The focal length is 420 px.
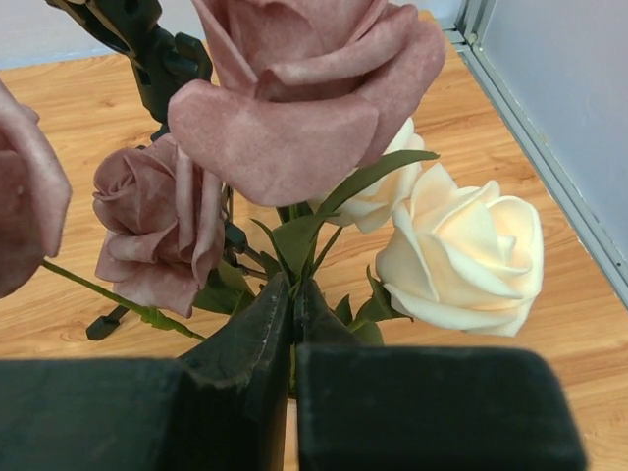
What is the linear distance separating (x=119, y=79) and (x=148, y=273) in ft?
1.37

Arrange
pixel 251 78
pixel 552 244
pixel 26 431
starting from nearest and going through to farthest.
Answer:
pixel 26 431, pixel 251 78, pixel 552 244

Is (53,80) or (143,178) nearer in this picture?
(143,178)

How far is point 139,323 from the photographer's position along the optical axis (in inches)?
12.44

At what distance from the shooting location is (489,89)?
1.618 feet

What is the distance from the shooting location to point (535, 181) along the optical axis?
1.269 ft

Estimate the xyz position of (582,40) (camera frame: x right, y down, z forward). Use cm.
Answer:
(25.6, -18.6, 39.8)

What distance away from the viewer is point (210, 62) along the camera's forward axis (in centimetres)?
16.7

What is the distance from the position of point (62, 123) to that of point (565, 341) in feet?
1.64

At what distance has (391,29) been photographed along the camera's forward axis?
85 millimetres

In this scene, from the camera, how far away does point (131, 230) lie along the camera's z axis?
5.11 inches

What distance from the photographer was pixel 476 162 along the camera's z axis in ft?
1.31

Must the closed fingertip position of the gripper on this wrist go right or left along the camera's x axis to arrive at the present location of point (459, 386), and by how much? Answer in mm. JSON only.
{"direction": "right", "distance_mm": 18}

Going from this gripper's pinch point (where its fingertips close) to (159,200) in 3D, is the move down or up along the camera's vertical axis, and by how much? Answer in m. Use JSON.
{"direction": "up", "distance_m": 0.027}

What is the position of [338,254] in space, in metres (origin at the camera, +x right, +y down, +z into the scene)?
(0.020, 0.016, 0.347)

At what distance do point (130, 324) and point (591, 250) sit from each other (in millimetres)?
418

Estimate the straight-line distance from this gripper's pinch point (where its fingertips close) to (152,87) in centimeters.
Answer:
10.3

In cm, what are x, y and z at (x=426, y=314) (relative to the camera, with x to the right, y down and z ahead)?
(3.2, 2.2, 11.8)

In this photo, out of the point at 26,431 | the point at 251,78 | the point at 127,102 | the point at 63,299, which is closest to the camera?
the point at 26,431

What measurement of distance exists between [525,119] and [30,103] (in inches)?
21.92

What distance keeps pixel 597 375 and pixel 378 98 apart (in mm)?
305

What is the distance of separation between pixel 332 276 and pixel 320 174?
9.97 inches

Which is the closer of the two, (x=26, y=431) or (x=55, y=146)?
(x=26, y=431)

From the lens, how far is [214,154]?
0.08m

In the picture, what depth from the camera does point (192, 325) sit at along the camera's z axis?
314 mm

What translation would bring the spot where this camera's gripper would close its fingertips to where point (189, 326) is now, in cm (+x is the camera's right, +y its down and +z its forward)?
(-8.6, 5.1, 16.5)

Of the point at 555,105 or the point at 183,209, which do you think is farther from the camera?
the point at 555,105
